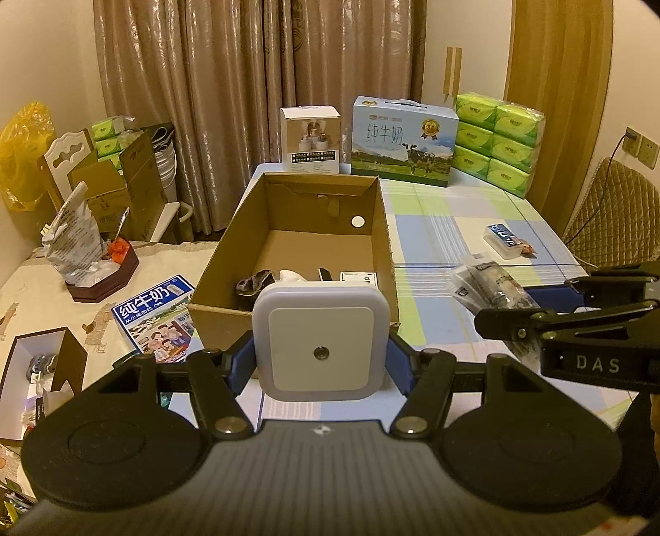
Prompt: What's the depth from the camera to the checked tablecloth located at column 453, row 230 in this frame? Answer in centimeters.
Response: 63.6

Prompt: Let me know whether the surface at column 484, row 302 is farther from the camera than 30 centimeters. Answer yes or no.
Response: no

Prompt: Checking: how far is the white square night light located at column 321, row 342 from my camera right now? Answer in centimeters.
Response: 13.6

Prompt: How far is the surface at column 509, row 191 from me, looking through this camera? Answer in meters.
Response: 0.778

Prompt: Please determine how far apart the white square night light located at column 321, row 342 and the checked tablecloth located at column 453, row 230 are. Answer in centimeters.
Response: 58.8

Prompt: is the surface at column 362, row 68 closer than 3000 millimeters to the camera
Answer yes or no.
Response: yes

